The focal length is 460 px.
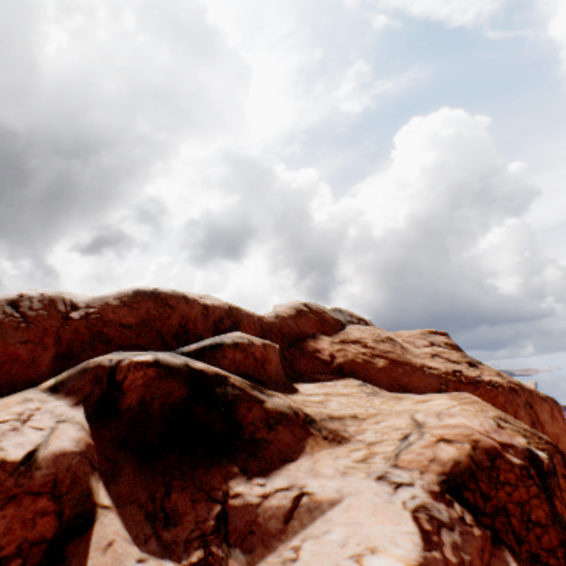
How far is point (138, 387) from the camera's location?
18.8 metres

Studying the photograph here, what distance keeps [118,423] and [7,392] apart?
6.22 metres

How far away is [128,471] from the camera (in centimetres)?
1624

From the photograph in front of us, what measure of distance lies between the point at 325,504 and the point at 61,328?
1571 centimetres

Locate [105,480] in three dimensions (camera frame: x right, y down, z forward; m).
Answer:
(-5.96, 6.58, 15.30)

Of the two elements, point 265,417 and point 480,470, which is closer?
point 480,470

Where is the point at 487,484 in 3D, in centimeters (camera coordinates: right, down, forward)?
(664, 668, 1680)

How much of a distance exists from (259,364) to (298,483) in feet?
29.7

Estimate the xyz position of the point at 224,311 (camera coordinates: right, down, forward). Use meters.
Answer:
(-3.78, 1.81, 28.71)

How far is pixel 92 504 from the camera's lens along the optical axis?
13979mm

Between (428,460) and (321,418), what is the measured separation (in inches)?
190

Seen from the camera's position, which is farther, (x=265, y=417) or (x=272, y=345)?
(x=272, y=345)

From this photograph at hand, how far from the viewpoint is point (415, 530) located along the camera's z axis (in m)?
14.1

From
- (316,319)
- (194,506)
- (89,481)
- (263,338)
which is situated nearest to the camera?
(89,481)

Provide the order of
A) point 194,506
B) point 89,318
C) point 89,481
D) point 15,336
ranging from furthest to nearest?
point 89,318, point 15,336, point 194,506, point 89,481

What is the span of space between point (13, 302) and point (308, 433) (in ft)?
55.2

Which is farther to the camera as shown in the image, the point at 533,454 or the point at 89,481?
the point at 533,454

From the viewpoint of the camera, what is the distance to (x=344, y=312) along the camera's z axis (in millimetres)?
40071

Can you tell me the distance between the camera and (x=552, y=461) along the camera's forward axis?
1894cm

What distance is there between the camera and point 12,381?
71.3 feet

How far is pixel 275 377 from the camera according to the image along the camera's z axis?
26260 mm

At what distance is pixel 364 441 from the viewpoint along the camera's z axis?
19.6m

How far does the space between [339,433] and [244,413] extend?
160 inches
